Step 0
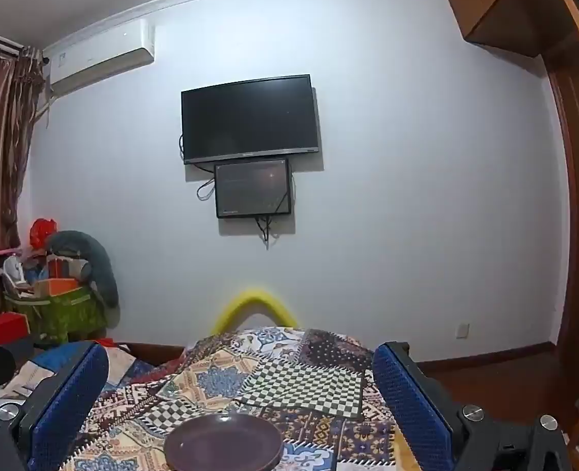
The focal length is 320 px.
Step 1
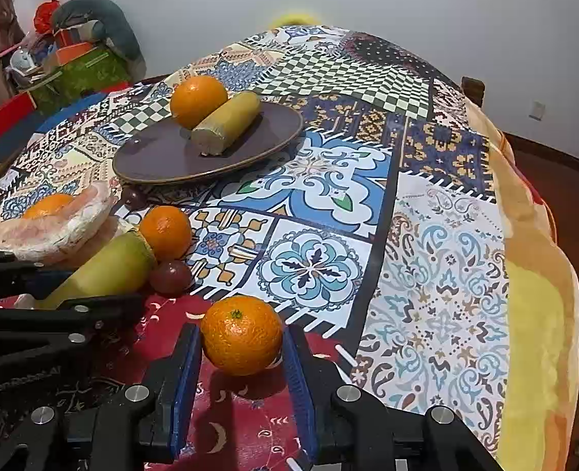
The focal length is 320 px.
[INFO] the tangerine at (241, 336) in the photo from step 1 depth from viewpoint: 110mm
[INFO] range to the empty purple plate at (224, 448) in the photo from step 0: 426mm
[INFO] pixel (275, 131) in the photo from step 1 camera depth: 305mm
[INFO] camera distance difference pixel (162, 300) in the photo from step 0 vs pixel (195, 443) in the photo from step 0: 1305mm
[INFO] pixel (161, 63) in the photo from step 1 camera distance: 1484mm
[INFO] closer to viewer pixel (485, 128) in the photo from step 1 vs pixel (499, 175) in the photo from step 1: pixel (499, 175) in the photo from step 1
